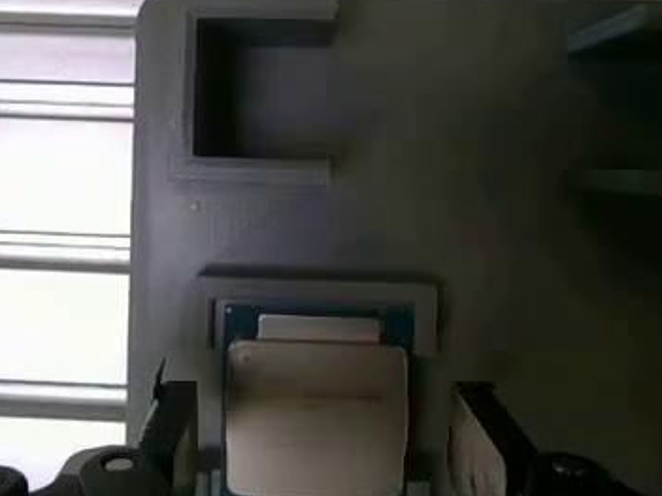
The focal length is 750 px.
The grey tray seen at [512, 246] sits 0.192 meters from the camera.
The camera sees the cpu seen at [315, 419] at a depth of 0.179 meters.
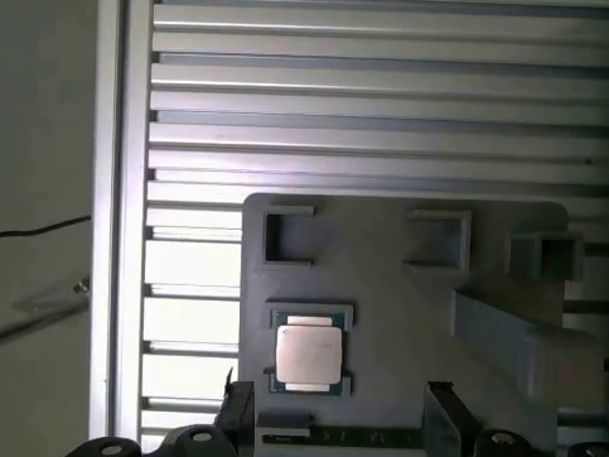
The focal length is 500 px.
The surface at [454, 333] sits 0.331 meters from the camera.
The camera sees the cpu seen at [309, 355] at a depth of 0.319 meters.
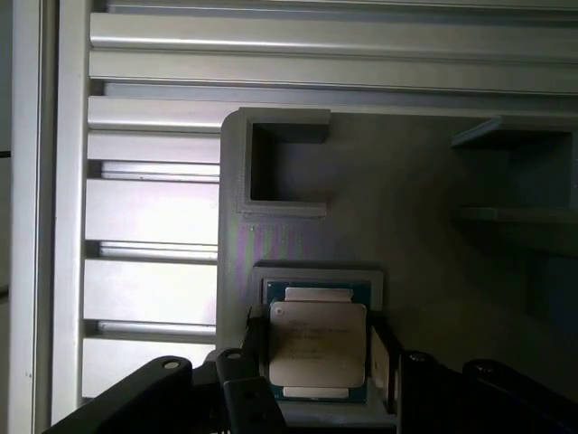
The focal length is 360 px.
The cpu seen at [318, 347] sits 0.156 meters from the camera.
The camera sees the surface at [275, 240] at a depth of 0.167 meters.
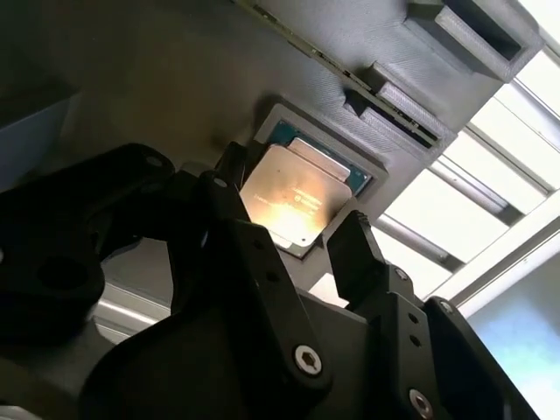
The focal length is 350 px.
The cpu seen at [293, 197] sits 0.148 meters from the camera.
The camera sees the surface at [17, 17] at a depth of 0.124 meters.
